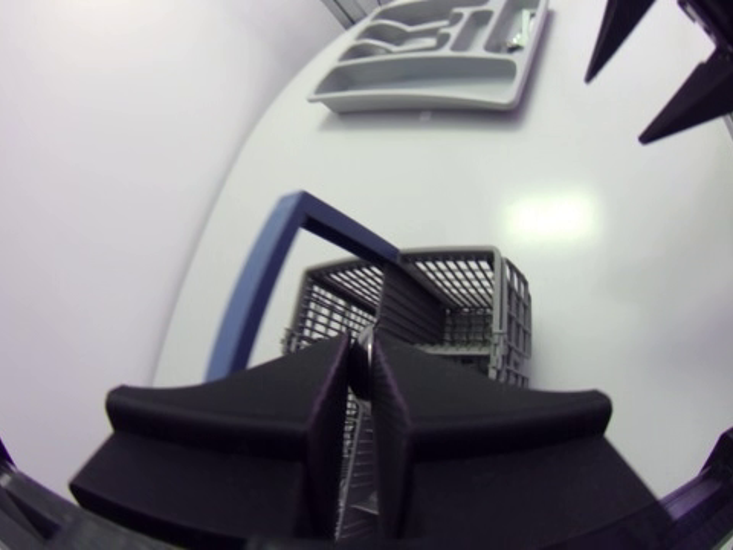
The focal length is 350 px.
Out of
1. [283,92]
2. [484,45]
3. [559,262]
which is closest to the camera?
[559,262]

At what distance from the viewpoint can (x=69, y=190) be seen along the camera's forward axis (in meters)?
0.444

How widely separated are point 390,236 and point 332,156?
0.665 ft

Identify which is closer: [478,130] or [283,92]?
[478,130]

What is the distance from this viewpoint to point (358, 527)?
17.6 centimetres

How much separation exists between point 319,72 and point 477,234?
58.6cm

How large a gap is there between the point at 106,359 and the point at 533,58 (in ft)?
2.855

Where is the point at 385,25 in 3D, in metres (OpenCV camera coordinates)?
(0.039, -0.464, 0.525)

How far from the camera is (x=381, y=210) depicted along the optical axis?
1.343ft

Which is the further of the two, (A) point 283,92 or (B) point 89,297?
(A) point 283,92

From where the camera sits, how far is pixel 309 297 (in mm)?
261

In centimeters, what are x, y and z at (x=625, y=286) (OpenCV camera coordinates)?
(21.2, 1.4, 22.6)

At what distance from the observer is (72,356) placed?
17.88 inches

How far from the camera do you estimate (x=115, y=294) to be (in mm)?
534

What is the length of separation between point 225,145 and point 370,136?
428 millimetres

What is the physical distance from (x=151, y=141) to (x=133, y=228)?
0.185 meters

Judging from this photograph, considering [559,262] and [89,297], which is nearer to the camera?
[559,262]

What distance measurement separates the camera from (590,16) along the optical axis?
0.325 m

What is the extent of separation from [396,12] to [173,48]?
505 millimetres

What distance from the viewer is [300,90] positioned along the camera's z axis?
0.696m

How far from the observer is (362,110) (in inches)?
20.17

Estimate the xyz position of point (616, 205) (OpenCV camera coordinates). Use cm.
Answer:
(22.8, -5.8, 25.1)

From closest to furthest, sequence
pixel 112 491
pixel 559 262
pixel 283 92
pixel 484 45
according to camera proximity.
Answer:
pixel 112 491, pixel 559 262, pixel 484 45, pixel 283 92
